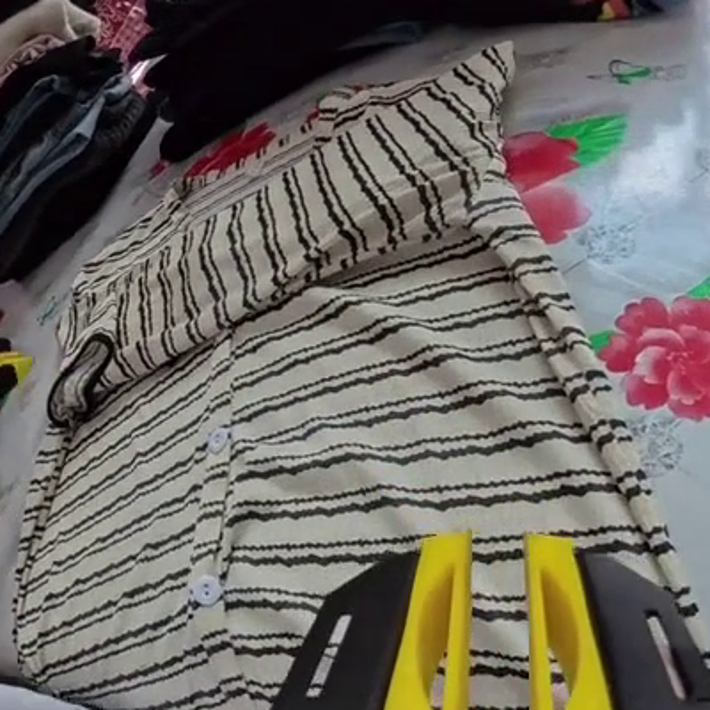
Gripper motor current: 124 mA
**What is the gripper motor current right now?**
The gripper motor current reads 124 mA.

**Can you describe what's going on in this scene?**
A partly folded, buttoned garment lies on a shiny surface decorated with flowers, with the gripper's two jaws reaching in from the bottom of the view. Piles of darker clothing sit behind it and to the left.

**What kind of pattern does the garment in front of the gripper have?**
It has thin, slightly wavy dark stripes on a cream background.

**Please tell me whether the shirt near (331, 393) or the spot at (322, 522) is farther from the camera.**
The shirt near (331, 393).

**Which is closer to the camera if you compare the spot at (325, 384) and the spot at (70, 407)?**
The spot at (325, 384).

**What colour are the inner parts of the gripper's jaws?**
The inner parts of the gripper's jaws are bright yellow.

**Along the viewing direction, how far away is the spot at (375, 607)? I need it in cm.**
8.5 centimetres.

